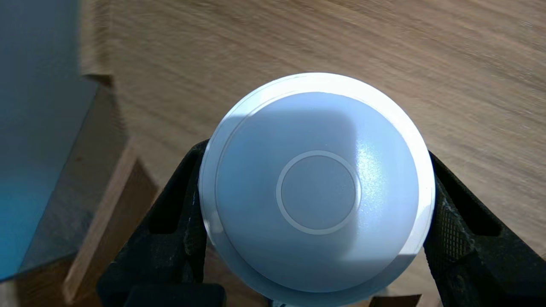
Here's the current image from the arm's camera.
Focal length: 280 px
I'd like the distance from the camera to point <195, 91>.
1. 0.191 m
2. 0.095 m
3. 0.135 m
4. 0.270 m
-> 1
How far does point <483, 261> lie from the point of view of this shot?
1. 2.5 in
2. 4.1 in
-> 1
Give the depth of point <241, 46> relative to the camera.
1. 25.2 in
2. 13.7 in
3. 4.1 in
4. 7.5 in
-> 4
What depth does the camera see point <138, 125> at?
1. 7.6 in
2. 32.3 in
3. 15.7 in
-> 1
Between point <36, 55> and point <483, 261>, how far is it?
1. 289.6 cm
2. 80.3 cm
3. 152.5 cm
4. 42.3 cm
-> 2
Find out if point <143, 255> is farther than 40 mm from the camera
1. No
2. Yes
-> 2
